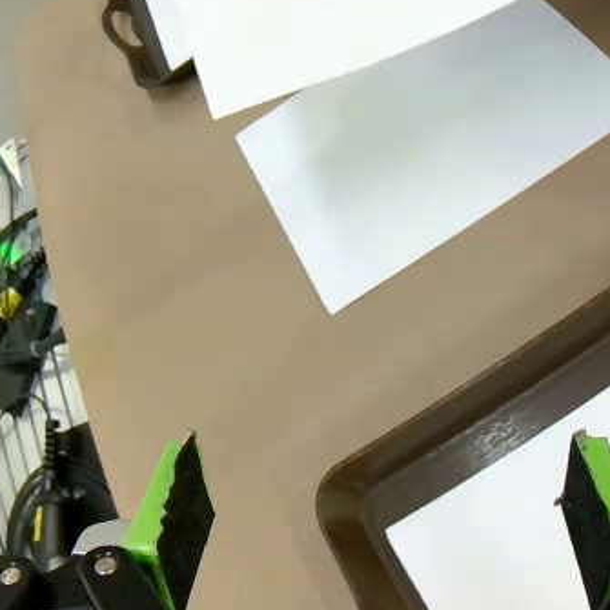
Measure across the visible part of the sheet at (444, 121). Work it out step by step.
Real span ~ 29.4 cm
Edges: (282, 224), (581, 35)
Apparent span = sqrt((581 - 282)**2 + (224 - 35)**2) = 354 px
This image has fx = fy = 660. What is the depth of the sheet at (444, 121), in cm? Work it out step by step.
Distance from the camera = focal length * real span / apparent span = 660 * 29.4 / 354 = 54.8 cm
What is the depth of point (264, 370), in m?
0.48
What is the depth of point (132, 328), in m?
0.54
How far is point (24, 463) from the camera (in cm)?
68.3
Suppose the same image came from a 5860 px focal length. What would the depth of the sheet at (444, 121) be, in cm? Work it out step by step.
Distance from the camera = focal length * real span / apparent span = 5860 * 29.4 / 354 = 486.7 cm
